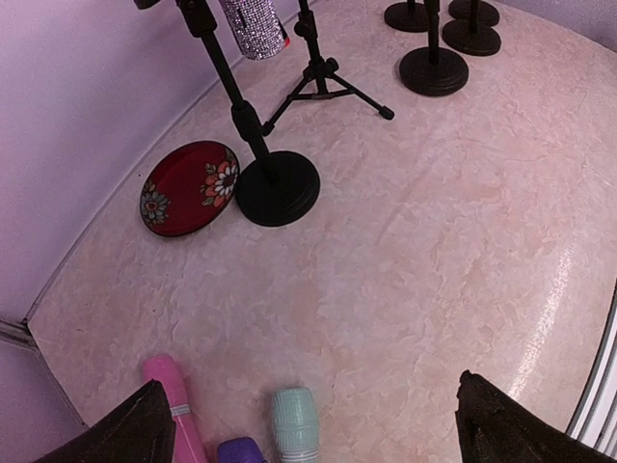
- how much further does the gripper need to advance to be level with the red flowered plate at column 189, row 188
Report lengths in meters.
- The remaining forward travel before the fingers are even with the red flowered plate at column 189, row 188 is 0.38 m.
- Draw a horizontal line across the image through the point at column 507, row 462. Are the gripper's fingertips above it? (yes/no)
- Yes.
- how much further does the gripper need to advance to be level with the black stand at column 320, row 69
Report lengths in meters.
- The remaining forward travel before the fingers are even with the black stand at column 320, row 69 is 0.43 m.
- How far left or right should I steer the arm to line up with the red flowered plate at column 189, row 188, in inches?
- The left-right offset of the red flowered plate at column 189, row 188 with respect to the end effector is 7 in to the left.
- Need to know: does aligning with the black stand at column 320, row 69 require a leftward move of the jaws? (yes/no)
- No.
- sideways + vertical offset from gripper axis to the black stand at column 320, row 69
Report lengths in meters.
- To center the black stand at column 320, row 69 on the tool axis, the gripper moves 0.02 m to the right and 0.10 m up.
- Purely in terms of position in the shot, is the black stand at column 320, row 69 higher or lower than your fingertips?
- The black stand at column 320, row 69 is higher in the shot.
